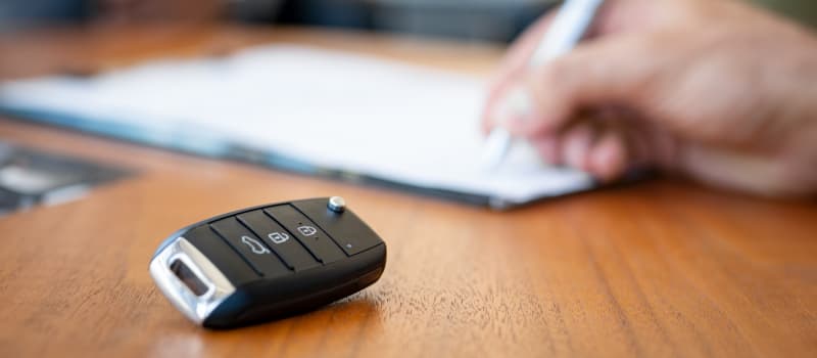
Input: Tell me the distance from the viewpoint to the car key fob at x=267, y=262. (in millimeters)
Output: 350
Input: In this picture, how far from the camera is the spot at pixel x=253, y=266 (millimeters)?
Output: 346
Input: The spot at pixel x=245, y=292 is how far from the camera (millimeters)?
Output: 339
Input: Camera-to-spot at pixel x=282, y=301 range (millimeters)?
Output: 347
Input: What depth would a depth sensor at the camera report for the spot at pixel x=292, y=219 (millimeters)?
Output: 378
